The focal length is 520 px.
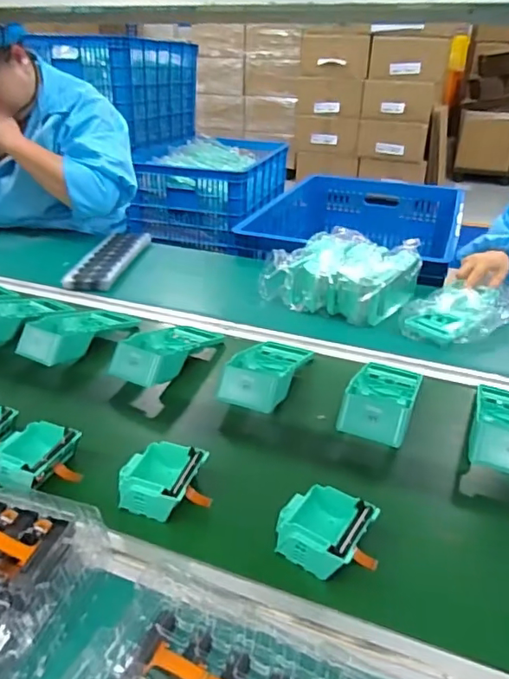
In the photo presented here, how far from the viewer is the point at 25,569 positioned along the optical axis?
403 mm

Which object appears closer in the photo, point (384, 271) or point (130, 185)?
point (384, 271)

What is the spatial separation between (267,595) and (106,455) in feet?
0.824

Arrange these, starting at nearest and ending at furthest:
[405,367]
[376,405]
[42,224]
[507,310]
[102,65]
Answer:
[376,405], [405,367], [507,310], [42,224], [102,65]

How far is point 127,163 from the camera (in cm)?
127.2

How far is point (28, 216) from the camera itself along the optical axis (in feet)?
4.239

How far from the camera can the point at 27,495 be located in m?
0.475

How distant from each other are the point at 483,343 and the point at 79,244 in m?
0.980

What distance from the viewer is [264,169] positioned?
2098mm

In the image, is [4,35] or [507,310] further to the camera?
[4,35]

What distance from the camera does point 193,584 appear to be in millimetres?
435

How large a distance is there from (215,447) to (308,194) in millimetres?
1264

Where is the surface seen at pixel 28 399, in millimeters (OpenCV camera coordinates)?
(-305, 81, 704)

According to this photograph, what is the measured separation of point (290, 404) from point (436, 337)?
1.021 feet

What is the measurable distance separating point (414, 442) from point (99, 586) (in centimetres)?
39.6

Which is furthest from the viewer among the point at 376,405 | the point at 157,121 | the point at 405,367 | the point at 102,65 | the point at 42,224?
the point at 157,121

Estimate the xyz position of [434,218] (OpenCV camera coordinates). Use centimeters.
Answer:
(60.0, -40.3, 174.1)

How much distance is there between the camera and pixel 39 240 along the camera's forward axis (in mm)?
1285

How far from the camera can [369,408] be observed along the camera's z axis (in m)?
0.619

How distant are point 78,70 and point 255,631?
85.10 inches

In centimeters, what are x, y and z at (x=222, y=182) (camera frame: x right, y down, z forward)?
(-11.5, -57.4, 190.6)

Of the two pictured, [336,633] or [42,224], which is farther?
[42,224]

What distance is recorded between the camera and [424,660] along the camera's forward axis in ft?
1.340
